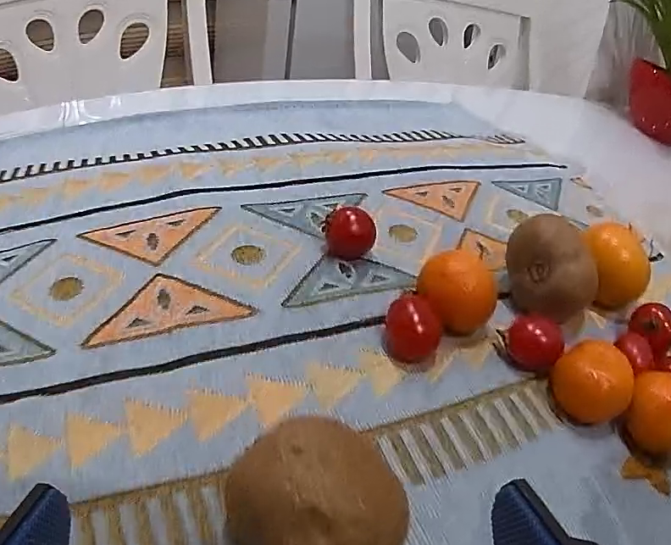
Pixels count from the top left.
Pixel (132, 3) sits 58.5 cm from the camera.
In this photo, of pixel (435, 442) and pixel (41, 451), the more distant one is pixel (435, 442).
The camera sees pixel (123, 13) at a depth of 58.4 cm.
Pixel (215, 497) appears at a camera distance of 17.6 cm.
